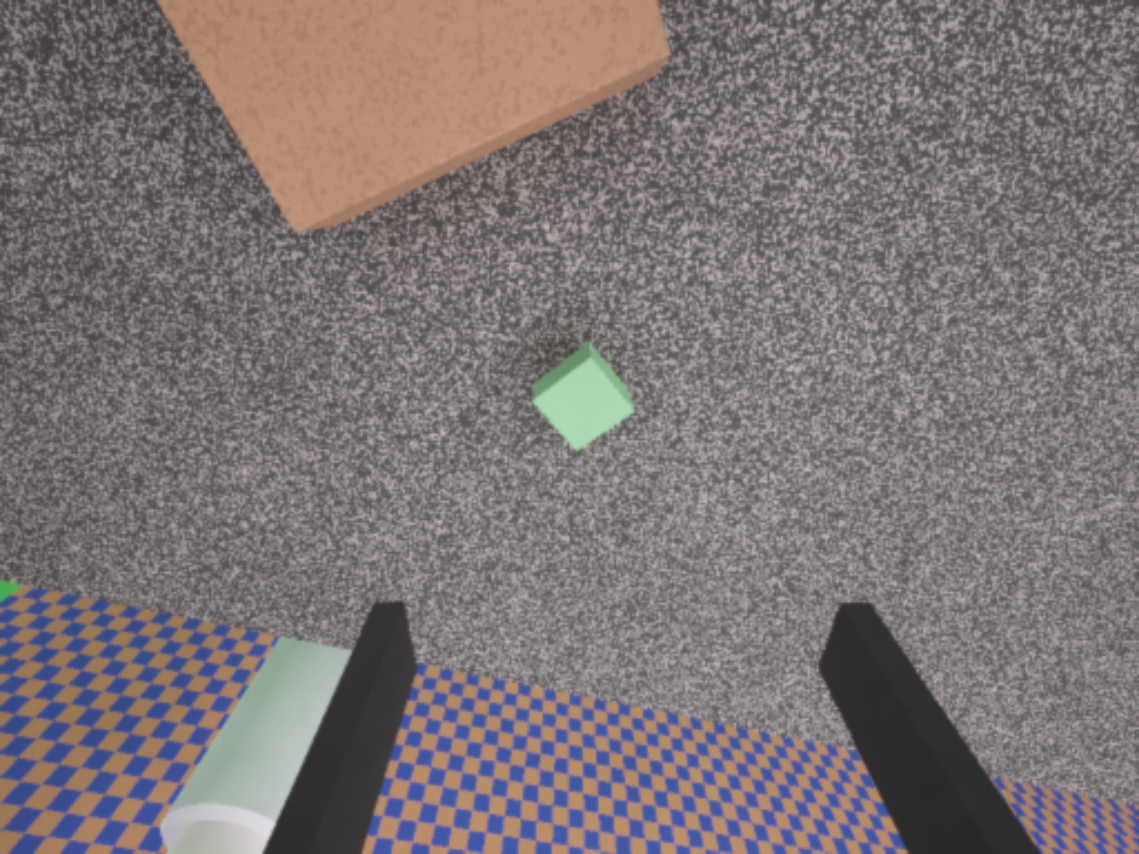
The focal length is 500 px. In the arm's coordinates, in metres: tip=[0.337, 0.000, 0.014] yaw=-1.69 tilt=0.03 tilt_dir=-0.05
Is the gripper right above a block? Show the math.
Block: at (581, 396)
Where the gripper would land: (595, 410)
Offset right in the picture ≈ -0.006 m
Offset up in the picture ≈ 0.006 m
Picture right, in the arm's axes = (cos(yaw), sin(yaw)) = (cos(-1.69), sin(-1.69)) = (-0.119, -0.993)
Picture up, in the arm's axes = (-sin(yaw), cos(yaw)) = (0.993, -0.119)
Move = offset right × picture right + offset up × picture up = -0.006 × (-0.119, -0.993) + 0.006 × (0.993, -0.119) = (0.007, 0.005) m
Target = tip + move = (0.337, 0.000) + (0.007, 0.005) = (0.344, 0.005) m
Distance to move = √(0.007² + 0.005²) = 0.009 m
Lined up (within 0.02 m)? 0.009 < 0.02, so yes
